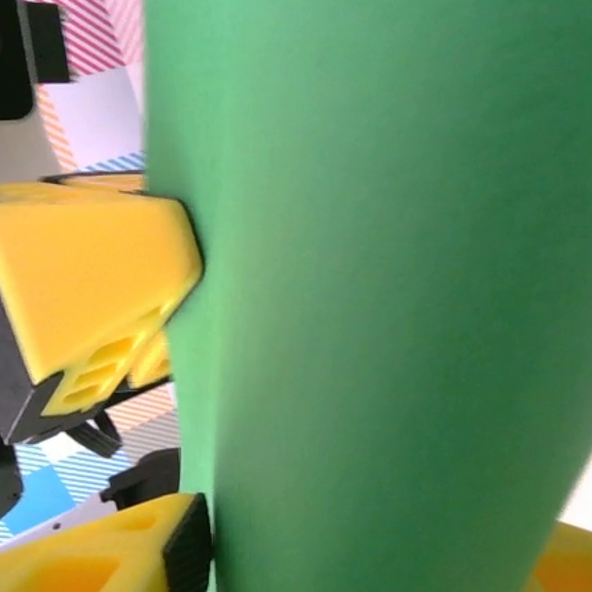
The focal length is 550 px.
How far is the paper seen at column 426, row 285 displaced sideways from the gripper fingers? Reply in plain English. Around 10 mm to the right.
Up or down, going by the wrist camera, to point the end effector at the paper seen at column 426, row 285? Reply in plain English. Looks like up.
